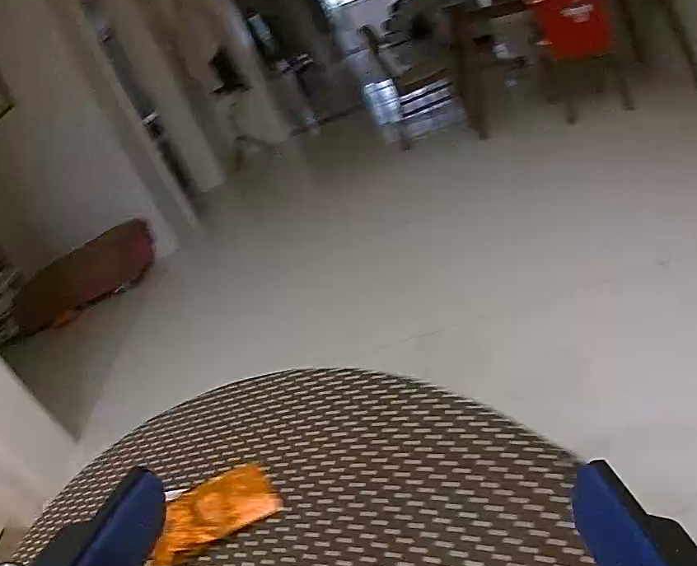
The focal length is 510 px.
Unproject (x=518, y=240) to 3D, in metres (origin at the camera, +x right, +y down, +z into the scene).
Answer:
(0.660, -0.172, 1.905)

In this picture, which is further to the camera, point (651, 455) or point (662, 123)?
point (662, 123)

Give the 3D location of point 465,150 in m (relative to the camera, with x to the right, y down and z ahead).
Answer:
(0.674, -0.787, 2.862)

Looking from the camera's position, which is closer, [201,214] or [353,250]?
[353,250]

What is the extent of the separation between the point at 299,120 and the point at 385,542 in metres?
4.810

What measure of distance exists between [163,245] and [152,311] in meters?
0.789

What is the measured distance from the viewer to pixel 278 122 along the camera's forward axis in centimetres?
454.7

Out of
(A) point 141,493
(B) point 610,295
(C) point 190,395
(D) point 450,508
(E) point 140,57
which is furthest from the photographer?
(E) point 140,57

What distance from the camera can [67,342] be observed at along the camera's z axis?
299.5 centimetres

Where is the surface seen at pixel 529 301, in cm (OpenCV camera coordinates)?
(59.4, 5.3, 160.0)

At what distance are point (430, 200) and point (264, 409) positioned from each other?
216.4 centimetres

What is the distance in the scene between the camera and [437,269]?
77.25 inches

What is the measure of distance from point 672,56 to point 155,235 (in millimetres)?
3775

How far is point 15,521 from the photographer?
151.5cm

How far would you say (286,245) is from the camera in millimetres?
2722

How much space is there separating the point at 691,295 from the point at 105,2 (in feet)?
14.713

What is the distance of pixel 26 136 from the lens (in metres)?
2.948

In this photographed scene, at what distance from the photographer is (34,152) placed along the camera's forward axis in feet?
9.863

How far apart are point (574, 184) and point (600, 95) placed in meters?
1.255

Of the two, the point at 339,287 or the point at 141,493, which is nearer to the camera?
the point at 141,493

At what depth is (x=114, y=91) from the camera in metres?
3.136

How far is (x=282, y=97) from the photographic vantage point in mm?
4683

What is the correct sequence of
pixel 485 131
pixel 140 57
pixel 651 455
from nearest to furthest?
1. pixel 651 455
2. pixel 485 131
3. pixel 140 57
